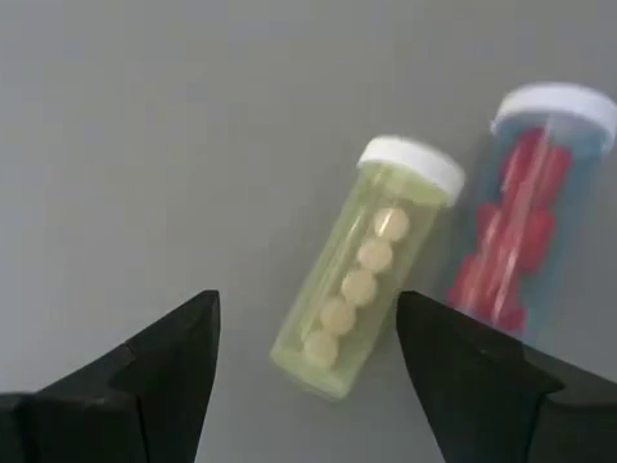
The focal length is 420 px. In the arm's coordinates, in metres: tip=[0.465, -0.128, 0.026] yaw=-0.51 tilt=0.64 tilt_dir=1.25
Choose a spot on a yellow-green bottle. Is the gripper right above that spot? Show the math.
Yellow-green bottle: pixel (370, 263)
Spot straight below the gripper: (312, 310)
Gap right in the picture ≈ 0.016 m
Gap up in the picture ≈ 0.012 m
Picture right, in the arm's axes = (cos(yaw), sin(yaw)) = (cos(-0.51), sin(-0.51)) = (0.873, -0.488)
Picture up, in the arm's axes = (-sin(yaw), cos(yaw)) = (0.488, 0.873)
Move = gap right × picture right + gap up × picture up = 0.016 × (0.873, -0.488) + 0.012 × (0.488, 0.873) = (0.020, 0.003) m
New position = tip + move = (0.465, -0.128) + (0.020, 0.003) = (0.485, -0.125) m
Distance to move = √(0.020² + 0.003²) = 0.02022 m
Lined up (within 0.02 m)? 0.02022 ≥ 0.02, so no
